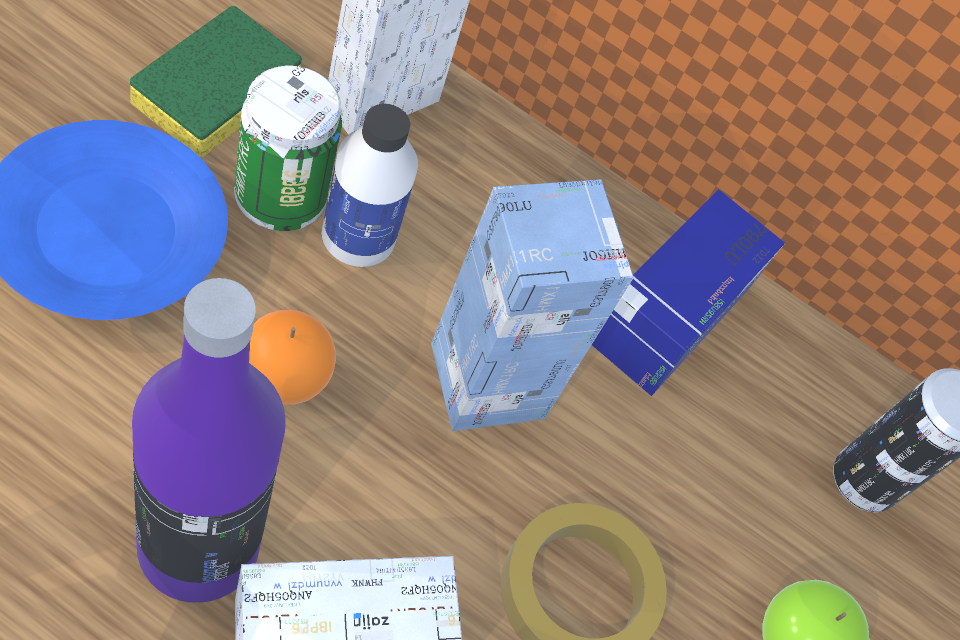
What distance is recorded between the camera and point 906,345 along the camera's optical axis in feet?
4.69

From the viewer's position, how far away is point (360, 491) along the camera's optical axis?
32.77 inches

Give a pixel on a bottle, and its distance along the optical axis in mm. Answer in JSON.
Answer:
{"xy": [370, 188], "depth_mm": 836}

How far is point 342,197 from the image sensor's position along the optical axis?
85.7 cm

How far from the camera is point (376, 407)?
0.86 meters

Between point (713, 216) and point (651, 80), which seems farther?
point (651, 80)

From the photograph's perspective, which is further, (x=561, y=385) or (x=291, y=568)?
(x=561, y=385)

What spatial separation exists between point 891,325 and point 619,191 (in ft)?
1.82

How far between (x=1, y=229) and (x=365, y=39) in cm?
28.2

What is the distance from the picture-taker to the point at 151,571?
0.75m

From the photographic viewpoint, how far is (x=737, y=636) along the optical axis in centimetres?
84.1

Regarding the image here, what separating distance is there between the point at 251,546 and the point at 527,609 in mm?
182

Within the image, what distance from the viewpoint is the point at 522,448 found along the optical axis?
34.43 inches

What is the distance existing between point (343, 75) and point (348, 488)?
31.3 centimetres

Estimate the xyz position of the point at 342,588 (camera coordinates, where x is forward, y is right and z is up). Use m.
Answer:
(0.723, -0.079, -0.155)

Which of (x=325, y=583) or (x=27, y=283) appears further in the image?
(x=27, y=283)

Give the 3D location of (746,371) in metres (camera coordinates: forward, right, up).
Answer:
(0.948, 0.202, -0.039)

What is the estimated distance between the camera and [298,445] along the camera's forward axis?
83.9 centimetres

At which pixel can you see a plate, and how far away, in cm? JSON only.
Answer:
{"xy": [107, 219], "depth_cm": 88.6}
